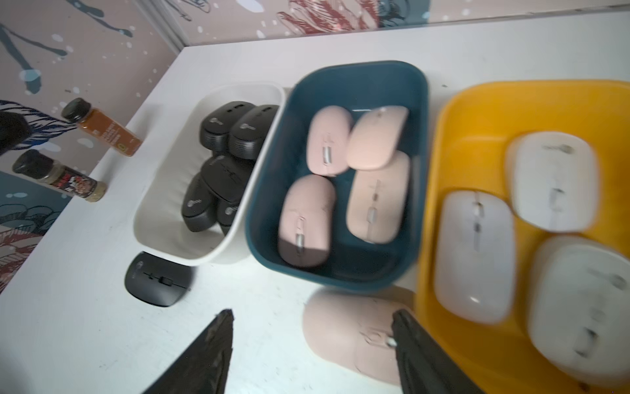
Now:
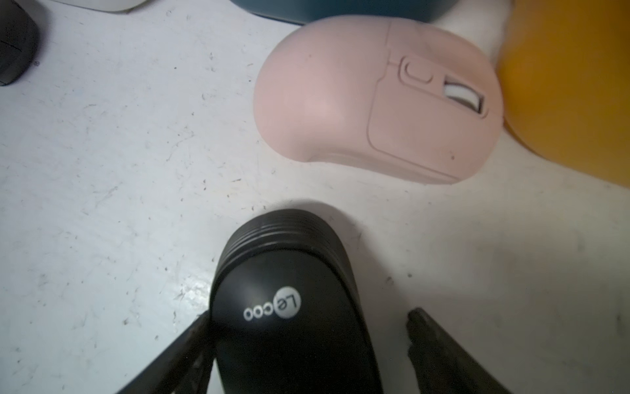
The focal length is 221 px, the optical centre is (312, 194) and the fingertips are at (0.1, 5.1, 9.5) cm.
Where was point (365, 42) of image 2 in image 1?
[350, 320]
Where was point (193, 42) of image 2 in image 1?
[268, 279]
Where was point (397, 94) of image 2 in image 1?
[366, 348]
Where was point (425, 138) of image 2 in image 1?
[380, 366]
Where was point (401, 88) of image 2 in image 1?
[367, 345]
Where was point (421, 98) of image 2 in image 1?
[376, 348]
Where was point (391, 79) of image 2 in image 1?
[362, 341]
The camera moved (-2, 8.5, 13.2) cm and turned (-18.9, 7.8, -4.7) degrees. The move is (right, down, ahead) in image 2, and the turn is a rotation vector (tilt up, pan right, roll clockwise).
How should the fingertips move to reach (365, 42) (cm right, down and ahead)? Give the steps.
Same point in image 1: (350, 320)
Lens distortion: small, but non-square pixels can throw off triangulation
Depth ≈ 8.1 cm
Right of the camera ≈ 1.9 cm
Down from the camera ≈ -5.2 cm
From the fingertips = (right, down, depth) - fingertips = (1.9, -5.2, 8.1) - (0.1, 5.1, 9.5) = (1.8, -10.3, -1.4) cm
If I closed now, would that point be between the fingertips? no
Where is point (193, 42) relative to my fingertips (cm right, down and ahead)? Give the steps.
Same point in image 1: (268, 279)
Lens distortion: small, but non-square pixels can throw off triangulation
Depth ≈ 13.2 cm
Right of the camera ≈ -7.2 cm
Down from the camera ≈ -8.5 cm
From the fingertips = (right, down, depth) - fingertips = (-7.2, -8.5, 13.2) - (0.1, 5.1, 9.5) = (-7.3, -13.6, 3.7) cm
If I closed now, would that point be between the fingertips? no
